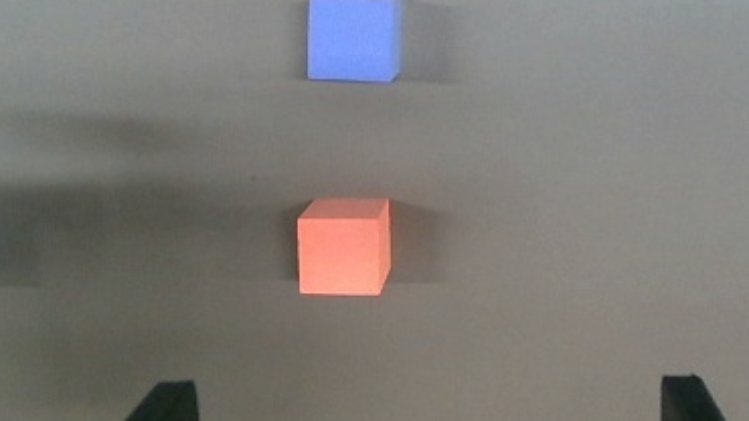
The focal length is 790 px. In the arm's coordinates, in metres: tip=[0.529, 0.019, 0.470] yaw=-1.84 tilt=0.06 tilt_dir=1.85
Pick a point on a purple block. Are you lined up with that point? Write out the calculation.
Purple block: pixel (353, 41)
Where the gripper would land: (492, 95)
Error right in the image ~ -0.098 m
Error up in the image ~ 0.048 m
Image right, in the arm's axes = (cos(yaw), sin(yaw)) = (cos(-1.84), sin(-1.84)) = (-0.266, -0.964)
Image up, in the arm's axes = (-sin(yaw), cos(yaw)) = (0.964, -0.266)
Move = error right * image right + error up * image up = -0.098 * (-0.266, -0.964) + 0.048 * (0.964, -0.266) = (0.072, 0.082) m
Goal = tip + move = (0.529, 0.019) + (0.072, 0.082) = (0.601, 0.101) m
Length of the move = sqrt(0.072**2 + 0.082**2) = 0.109 m
Lined up (within 0.02 m)? 0.109 >= 0.02, so no
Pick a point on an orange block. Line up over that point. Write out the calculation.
Orange block: pixel (341, 247)
Where the gripper would land: (492, 95)
Error right in the image ~ -0.113 m
Error up in the image ~ -0.108 m
Image right, in the arm's axes = (cos(yaw), sin(yaw)) = (cos(-1.84), sin(-1.84)) = (-0.266, -0.964)
Image up, in the arm's axes = (-sin(yaw), cos(yaw)) = (0.964, -0.266)
Move = error right * image right + error up * image up = -0.113 * (-0.266, -0.964) + (-0.108) * (0.964, -0.266) = (-0.074, 0.138) m
Goal = tip + move = (0.529, 0.019) + (-0.074, 0.138) = (0.455, 0.157) m
Length of the move = sqrt((-0.074)**2 + 0.138**2) = 0.157 m
Lined up before moving (within 0.02 m)? 0.157 >= 0.02, so no
